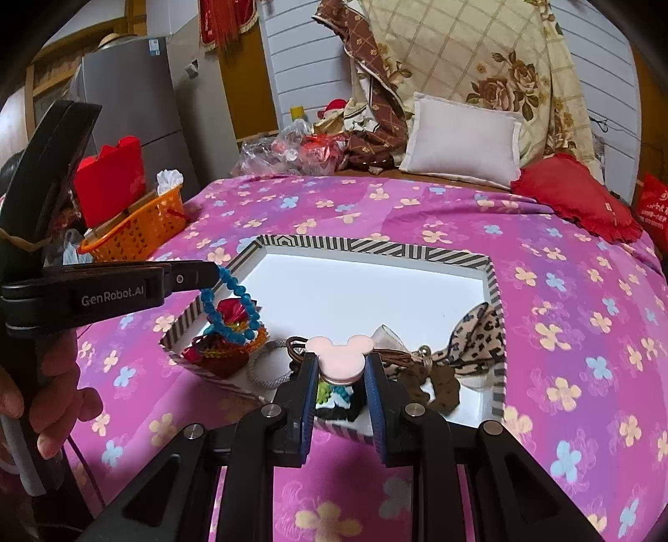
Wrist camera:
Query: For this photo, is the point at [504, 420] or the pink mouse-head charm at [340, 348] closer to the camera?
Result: pink mouse-head charm at [340, 348]
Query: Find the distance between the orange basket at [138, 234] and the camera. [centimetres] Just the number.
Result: 46.5
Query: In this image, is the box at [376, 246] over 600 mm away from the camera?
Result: No
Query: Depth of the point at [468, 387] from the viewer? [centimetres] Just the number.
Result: 19.2
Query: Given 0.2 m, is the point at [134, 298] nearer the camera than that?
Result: Yes
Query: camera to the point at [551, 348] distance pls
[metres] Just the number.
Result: 0.200
